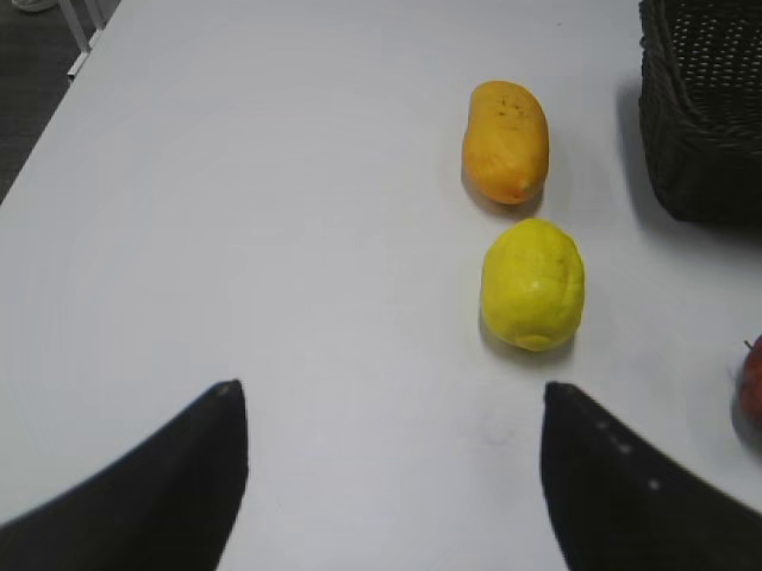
For the mango, the width is 0.066 meters.
Depth-wise, of the pale yellow-green lumpy fruit and the mango, the nearer is the pale yellow-green lumpy fruit.
The direct distance between the mango at (x=507, y=139) and the pale yellow-green lumpy fruit at (x=532, y=287) works out to 0.138 meters.
